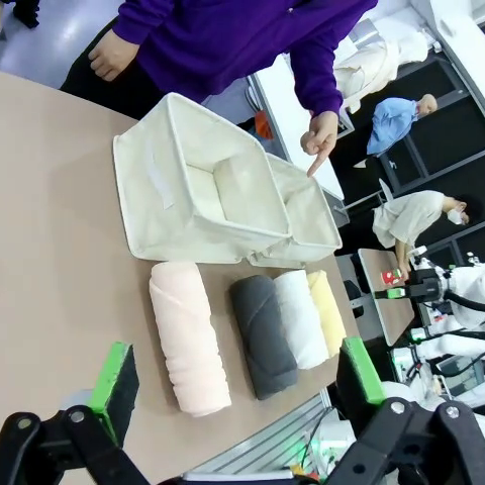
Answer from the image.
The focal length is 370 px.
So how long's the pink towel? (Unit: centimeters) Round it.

21 centimeters

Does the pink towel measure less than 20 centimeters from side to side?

yes

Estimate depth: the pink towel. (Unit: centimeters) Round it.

48 centimeters

